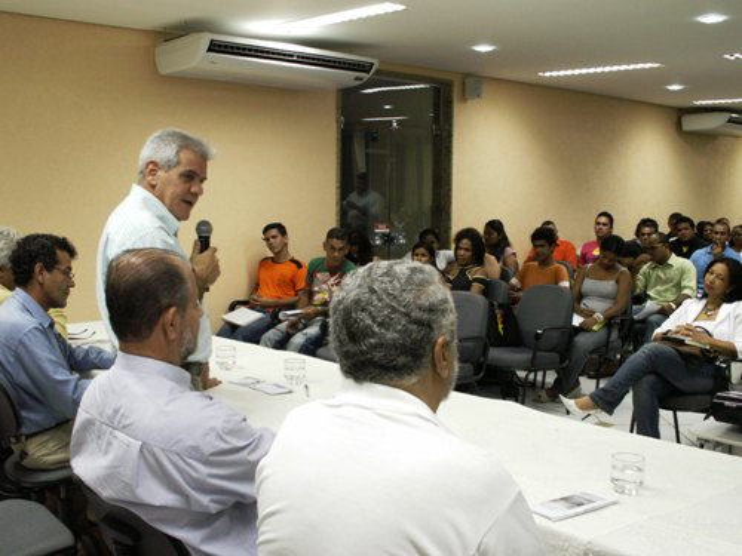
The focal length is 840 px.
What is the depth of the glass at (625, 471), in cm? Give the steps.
Edges: (627, 452), (627, 495)
Real span ≈ 10.3 cm
Apparent span = 495 − 452 = 43 px
Distance = focal length × real span / apparent span = 840 × 10.3 / 43 = 201.2 cm
